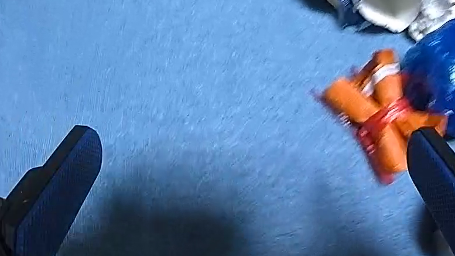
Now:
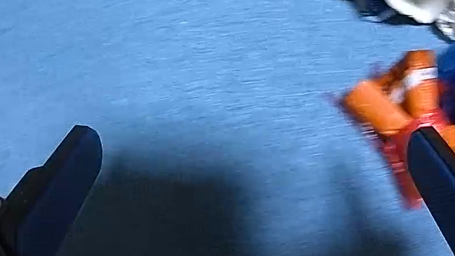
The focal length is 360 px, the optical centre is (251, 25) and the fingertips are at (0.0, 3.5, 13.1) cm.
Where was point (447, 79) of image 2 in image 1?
[407, 73]
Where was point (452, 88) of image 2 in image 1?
[413, 81]
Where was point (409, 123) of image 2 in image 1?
[378, 111]
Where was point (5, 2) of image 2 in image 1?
[29, 23]
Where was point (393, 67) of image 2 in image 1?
[365, 67]
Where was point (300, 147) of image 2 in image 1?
[284, 135]
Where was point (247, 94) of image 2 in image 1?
[239, 93]
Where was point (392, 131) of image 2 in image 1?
[364, 119]
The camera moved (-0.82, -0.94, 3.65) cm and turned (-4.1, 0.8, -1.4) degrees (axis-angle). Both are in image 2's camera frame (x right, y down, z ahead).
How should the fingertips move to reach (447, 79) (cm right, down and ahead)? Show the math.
Same point in image 1: (407, 73)
Lens distortion: too large to triangulate
Estimated depth ~ 15.2 cm
Right of the camera ~ 9.3 cm
Down from the camera ~ 2.5 cm
From the fingertips = (right, down, depth) - fingertips = (9.3, 2.5, 15.2) - (0.0, 3.5, 13.1) = (9.3, -1.0, 2.1) cm
Is that point where the fingertips would close? no
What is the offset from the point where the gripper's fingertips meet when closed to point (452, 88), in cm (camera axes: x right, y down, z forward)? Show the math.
Same point in image 1: (413, 81)
Lens distortion: too large to triangulate
Estimated depth ~ 14.8 cm
Right of the camera ~ 9.4 cm
Down from the camera ~ 2.9 cm
From the fingertips = (right, down, depth) - fingertips = (9.4, 2.9, 14.8) - (0.0, 3.5, 13.1) = (9.4, -0.6, 1.7) cm
Is that point where the fingertips would close? no
